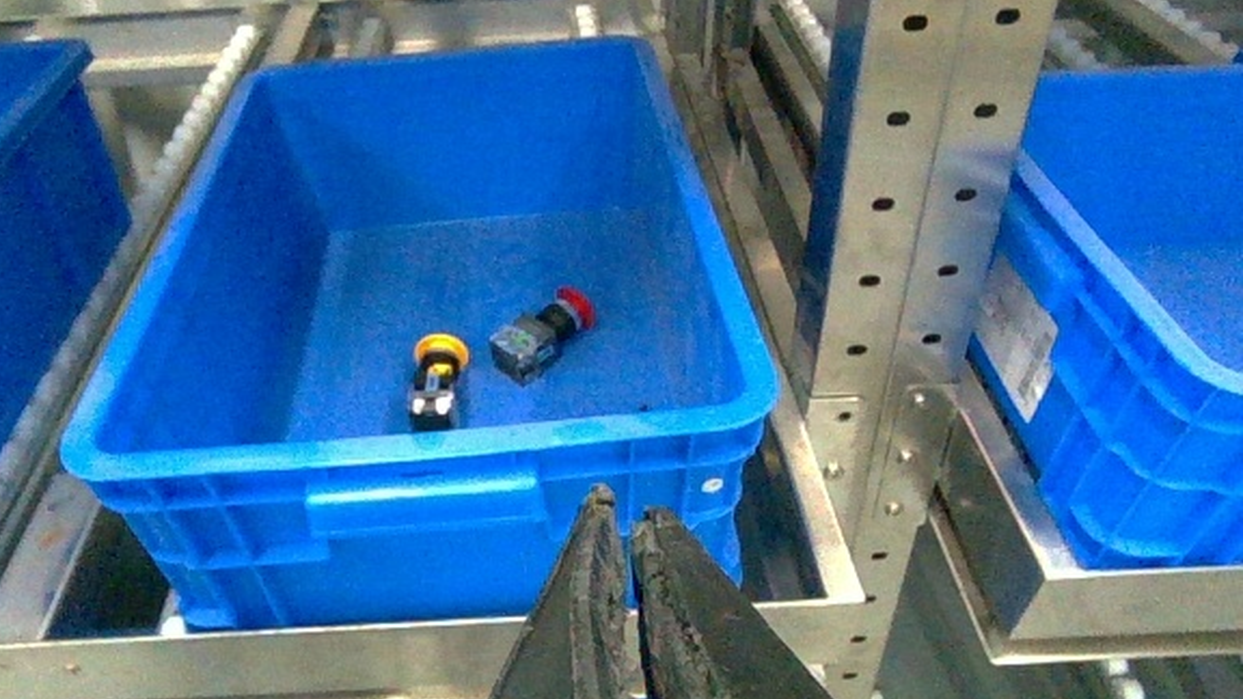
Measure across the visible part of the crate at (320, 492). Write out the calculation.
Actual size ≈ 32.2 cm
Edges: (101, 365), (750, 309)
Size in pixels = √((750 − 101)² + (365 − 309)²) = 651 px
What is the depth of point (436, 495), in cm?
37.7
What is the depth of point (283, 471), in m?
0.369
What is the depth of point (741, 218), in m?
0.794
